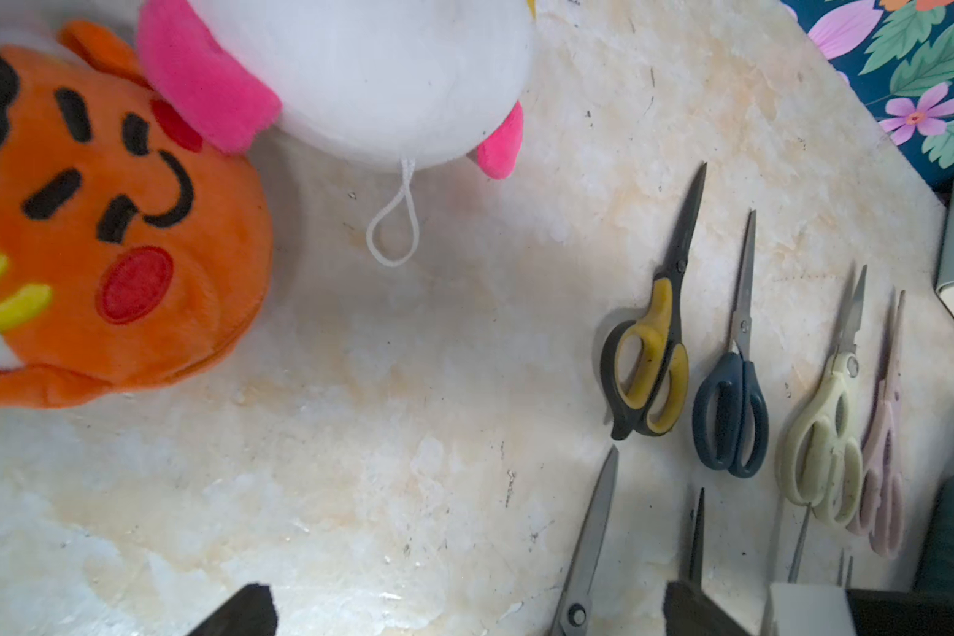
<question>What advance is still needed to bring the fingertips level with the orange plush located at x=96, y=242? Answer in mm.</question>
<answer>37</answer>
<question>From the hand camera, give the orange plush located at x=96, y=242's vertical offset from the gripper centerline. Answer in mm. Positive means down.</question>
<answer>-70</answer>
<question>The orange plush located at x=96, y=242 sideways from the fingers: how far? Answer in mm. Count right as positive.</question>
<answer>-89</answer>
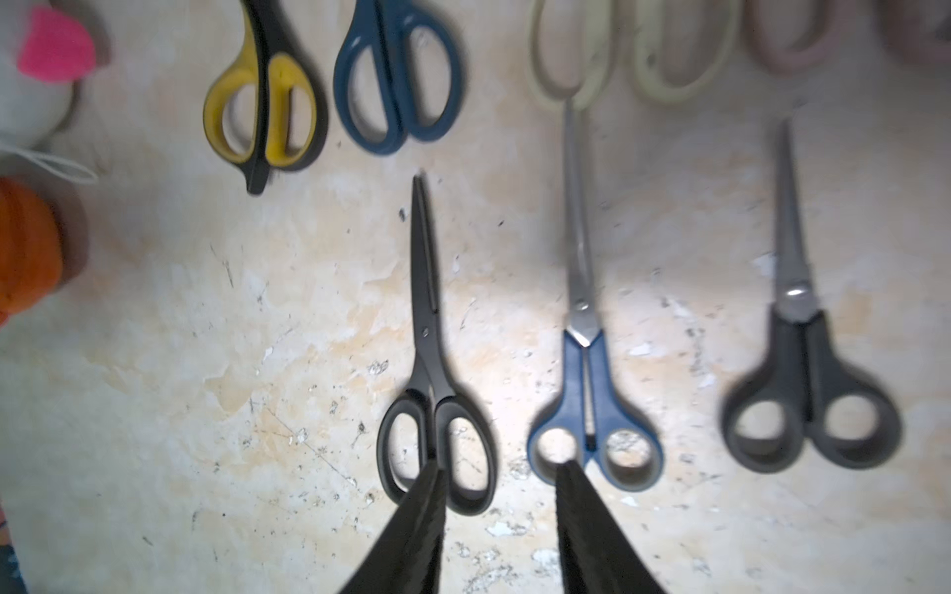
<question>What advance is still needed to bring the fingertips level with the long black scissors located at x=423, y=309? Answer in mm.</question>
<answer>95</answer>
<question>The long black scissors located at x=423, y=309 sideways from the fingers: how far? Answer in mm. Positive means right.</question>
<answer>-33</answer>
